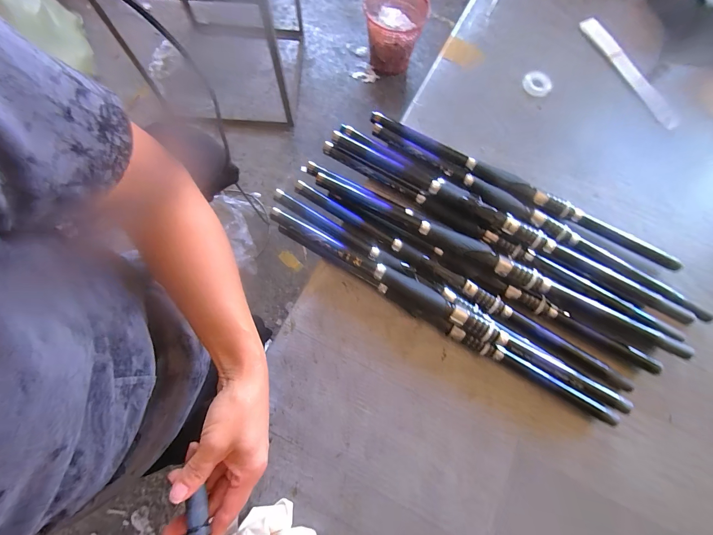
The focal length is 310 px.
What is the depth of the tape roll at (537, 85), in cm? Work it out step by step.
Edge pixels: (521, 83), (552, 83)
True size ≈ 5.6 cm
Apparent size = 552 - 521 = 31 px
Depth = focal length * true size / apparent size = 310 * 5.6 / 31 = 56.0 cm
